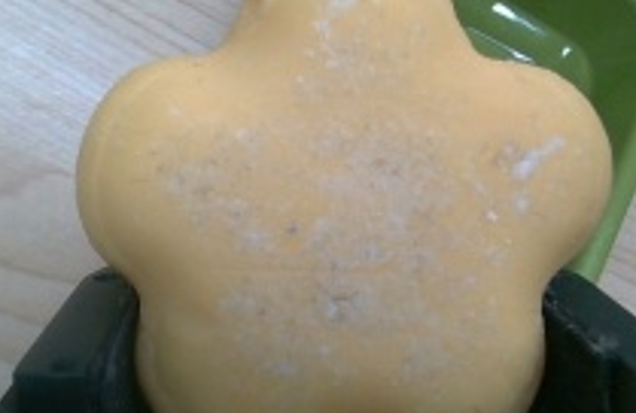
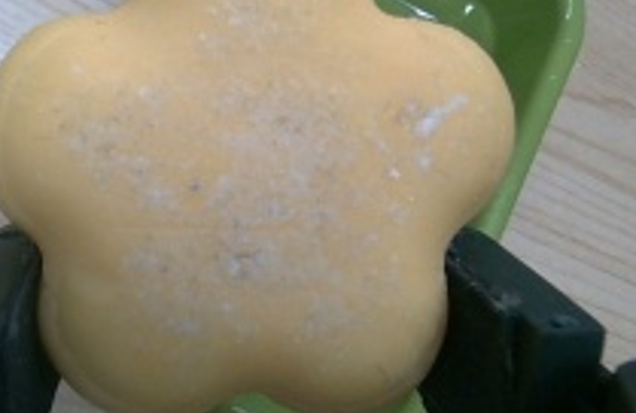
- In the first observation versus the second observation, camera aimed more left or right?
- left
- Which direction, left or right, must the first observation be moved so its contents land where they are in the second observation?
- left
